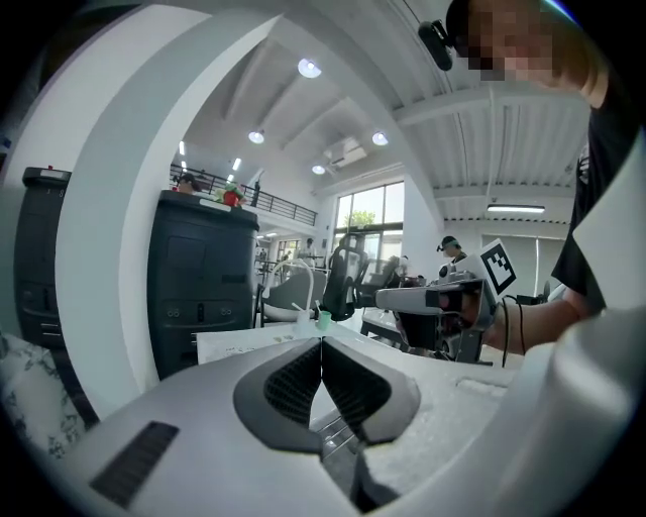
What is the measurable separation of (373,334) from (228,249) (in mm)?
1165

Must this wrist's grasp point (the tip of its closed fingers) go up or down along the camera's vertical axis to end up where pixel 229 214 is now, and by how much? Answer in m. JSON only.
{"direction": "up", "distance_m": 0.248}

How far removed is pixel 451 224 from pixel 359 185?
13.447 ft

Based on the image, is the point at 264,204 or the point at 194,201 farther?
the point at 264,204

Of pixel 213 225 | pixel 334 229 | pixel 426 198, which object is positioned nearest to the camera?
pixel 213 225

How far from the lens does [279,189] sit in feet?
21.227

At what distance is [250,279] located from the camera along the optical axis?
76.3 centimetres

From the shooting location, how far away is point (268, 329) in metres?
0.657

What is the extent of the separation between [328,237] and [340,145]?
405.9 centimetres

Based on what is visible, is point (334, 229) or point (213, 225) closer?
point (213, 225)

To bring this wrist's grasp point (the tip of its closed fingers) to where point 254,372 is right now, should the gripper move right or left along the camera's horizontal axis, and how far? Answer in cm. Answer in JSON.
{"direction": "left", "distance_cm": 3.9}

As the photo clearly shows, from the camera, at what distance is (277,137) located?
5.072 metres

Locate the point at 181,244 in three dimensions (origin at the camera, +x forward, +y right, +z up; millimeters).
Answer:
(494, -569, 59)

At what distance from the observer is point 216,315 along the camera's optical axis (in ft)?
1.979

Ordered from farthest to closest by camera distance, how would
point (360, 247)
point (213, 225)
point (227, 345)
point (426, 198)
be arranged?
point (426, 198), point (360, 247), point (213, 225), point (227, 345)

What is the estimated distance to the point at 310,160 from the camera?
635.6cm

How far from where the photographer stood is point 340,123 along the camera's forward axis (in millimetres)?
4099

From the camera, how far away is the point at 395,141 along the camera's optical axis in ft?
5.048

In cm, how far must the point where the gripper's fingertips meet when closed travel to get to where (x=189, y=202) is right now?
67.6

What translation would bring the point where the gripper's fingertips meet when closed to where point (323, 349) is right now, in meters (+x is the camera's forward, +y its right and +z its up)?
(-0.011, -0.006, -0.011)

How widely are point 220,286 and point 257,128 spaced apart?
647.7 centimetres

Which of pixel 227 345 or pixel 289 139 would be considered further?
pixel 289 139

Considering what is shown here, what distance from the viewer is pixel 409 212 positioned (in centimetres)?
464.8

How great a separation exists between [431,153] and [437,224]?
8.963ft

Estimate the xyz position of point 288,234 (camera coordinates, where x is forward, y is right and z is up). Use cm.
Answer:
(725.1, -157.3, 119.0)

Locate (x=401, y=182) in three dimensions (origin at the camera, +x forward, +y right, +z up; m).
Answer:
(5.194, 3.153, 3.019)

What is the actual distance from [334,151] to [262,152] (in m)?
2.957
